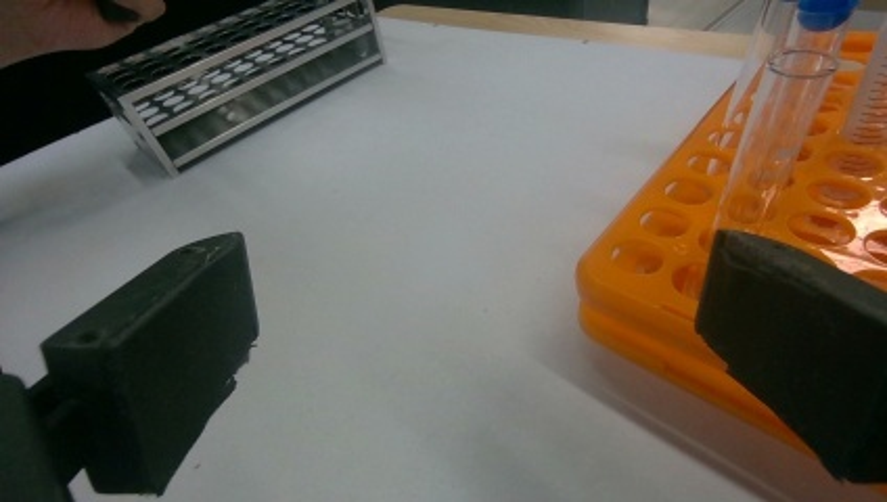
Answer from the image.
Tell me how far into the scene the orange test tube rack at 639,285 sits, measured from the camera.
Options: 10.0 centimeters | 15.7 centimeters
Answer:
15.7 centimeters
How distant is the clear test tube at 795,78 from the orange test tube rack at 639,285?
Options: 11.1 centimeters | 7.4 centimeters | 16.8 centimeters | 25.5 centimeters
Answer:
7.4 centimeters
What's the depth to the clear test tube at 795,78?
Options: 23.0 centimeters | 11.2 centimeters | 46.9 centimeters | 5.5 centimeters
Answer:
11.2 centimeters
